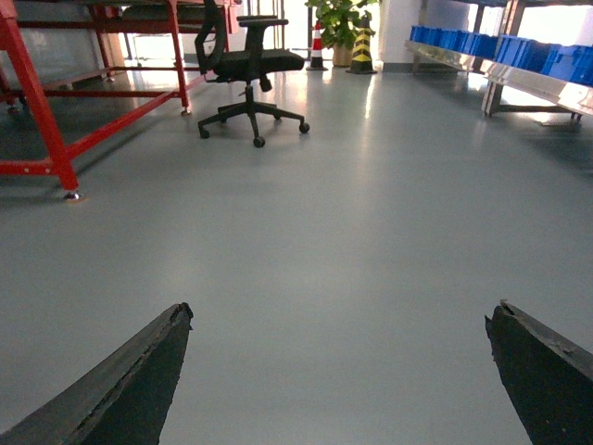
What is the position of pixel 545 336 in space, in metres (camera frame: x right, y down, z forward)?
(0.054, 0.023, 0.082)

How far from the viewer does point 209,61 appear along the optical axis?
6.293 ft

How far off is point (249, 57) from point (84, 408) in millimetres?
2080

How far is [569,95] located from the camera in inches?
64.72

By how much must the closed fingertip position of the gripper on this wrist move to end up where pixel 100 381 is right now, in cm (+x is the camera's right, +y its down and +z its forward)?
(-4.8, 0.6, -3.0)

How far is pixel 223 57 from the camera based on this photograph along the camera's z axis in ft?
6.404

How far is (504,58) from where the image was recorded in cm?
219.7

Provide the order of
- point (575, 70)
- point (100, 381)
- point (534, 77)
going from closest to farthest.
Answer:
point (100, 381) → point (575, 70) → point (534, 77)

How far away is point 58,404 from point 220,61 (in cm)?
209.3

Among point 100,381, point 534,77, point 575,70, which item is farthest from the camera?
point 534,77

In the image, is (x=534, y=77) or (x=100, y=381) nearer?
(x=100, y=381)

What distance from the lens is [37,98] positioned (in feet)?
4.160

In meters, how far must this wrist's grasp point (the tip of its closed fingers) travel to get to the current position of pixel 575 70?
2.099

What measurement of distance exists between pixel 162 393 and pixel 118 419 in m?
0.016

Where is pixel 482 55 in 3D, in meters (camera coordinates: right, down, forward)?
(1.230, -1.205, 2.526)

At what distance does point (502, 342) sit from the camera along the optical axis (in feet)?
0.303

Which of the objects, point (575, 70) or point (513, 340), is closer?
point (513, 340)

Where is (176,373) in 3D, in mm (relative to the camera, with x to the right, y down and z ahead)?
(-32, 36, 94)

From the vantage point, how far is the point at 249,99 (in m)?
2.209

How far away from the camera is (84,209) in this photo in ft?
4.634

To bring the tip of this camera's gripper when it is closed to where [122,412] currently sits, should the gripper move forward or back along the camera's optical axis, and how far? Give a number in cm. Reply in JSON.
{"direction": "back", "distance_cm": 2.8}

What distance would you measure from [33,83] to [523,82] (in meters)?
2.229

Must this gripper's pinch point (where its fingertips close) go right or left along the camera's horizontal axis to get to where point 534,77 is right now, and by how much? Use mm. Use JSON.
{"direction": "right", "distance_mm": 1178}

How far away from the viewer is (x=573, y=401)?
72mm

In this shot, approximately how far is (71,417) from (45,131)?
1.595m
